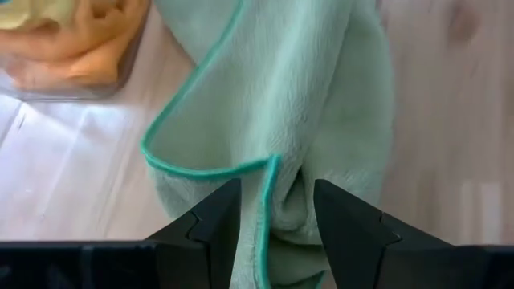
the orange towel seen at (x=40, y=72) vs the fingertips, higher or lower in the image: Higher.
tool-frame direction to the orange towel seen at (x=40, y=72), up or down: Up.
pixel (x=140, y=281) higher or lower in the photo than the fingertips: Lower.
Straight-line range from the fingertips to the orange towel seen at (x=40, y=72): 272 mm.
